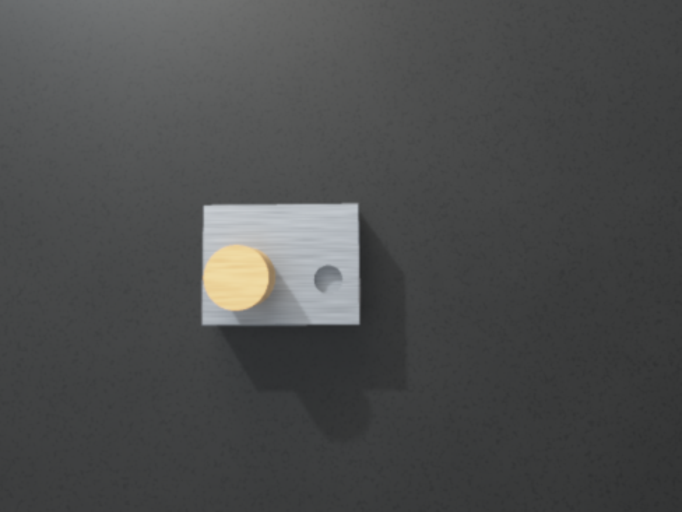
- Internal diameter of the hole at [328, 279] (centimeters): 1.4cm
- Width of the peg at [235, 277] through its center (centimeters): 3.0cm
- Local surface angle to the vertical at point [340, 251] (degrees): 90 degrees
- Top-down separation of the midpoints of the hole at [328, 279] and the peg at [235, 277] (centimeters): 4.1cm
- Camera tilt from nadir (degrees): 2 degrees
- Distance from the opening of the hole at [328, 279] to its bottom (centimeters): 0.7cm
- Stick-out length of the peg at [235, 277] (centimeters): 2.9cm
